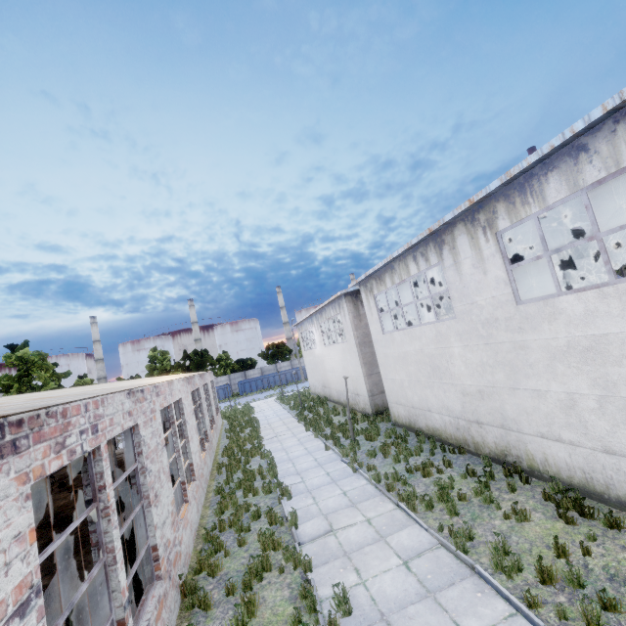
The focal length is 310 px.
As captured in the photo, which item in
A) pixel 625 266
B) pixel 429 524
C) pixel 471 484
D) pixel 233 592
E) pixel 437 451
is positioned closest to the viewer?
pixel 233 592

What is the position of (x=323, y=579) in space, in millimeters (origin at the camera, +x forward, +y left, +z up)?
(6922, -227, -5894)

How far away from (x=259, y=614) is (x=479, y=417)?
8.37m

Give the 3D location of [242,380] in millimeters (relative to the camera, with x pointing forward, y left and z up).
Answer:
(54531, 12355, -11844)

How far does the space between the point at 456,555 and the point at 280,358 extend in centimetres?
5630

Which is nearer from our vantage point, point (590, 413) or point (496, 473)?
point (590, 413)

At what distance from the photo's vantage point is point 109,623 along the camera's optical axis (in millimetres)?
4348

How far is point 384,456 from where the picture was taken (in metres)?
12.7

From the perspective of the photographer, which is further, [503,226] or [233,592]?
[503,226]

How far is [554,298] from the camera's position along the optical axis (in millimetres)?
7492

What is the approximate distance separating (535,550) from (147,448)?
27.8ft

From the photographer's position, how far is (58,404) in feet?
11.3

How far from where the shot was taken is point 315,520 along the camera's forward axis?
364 inches

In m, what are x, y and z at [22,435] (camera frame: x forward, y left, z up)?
(3.20, 2.98, -1.26)

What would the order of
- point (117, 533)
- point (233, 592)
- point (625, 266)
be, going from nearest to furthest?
point (117, 533) < point (233, 592) < point (625, 266)

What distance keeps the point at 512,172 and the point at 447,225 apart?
2945 millimetres

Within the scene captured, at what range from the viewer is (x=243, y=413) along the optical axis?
31328mm

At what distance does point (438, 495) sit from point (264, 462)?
9423 mm

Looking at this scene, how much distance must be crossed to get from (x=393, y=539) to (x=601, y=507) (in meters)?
4.80

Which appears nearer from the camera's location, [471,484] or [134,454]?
[134,454]

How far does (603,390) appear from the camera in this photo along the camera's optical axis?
22.4ft

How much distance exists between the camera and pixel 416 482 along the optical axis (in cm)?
1024

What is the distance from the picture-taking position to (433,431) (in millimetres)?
13383
